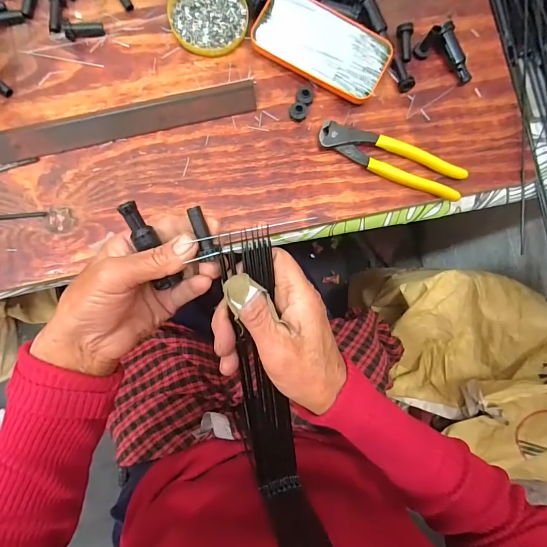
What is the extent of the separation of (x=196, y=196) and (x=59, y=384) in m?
0.218

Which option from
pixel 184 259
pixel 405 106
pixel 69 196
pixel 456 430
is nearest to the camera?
pixel 184 259

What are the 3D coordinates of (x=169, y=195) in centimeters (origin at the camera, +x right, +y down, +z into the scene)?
(-10.9, -8.2, 38.8)

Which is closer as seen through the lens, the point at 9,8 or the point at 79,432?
the point at 79,432

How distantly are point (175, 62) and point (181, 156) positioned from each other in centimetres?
10.6

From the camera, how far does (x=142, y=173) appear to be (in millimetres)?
388

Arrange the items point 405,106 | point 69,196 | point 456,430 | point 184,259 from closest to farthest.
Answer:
point 184,259 → point 69,196 → point 405,106 → point 456,430

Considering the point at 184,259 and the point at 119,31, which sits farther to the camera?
the point at 119,31

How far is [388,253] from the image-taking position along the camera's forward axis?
1.125m

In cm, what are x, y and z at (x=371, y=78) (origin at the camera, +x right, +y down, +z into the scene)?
(10.6, -21.1, 40.0)

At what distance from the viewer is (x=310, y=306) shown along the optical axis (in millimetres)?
254

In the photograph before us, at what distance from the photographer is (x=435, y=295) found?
0.622 meters

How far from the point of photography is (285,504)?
0.982ft

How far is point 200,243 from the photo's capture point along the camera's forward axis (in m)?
0.258

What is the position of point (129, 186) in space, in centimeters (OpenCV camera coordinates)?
(-15.0, -9.0, 38.7)

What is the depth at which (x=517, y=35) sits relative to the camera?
43.4cm

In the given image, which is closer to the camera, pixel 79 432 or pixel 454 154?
pixel 79 432

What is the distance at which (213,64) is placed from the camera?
0.408m

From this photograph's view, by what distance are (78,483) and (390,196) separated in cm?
40.0

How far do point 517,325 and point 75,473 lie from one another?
626 mm

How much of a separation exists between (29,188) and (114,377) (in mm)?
231

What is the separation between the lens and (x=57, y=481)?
10.97 inches

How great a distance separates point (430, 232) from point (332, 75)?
82.4 cm
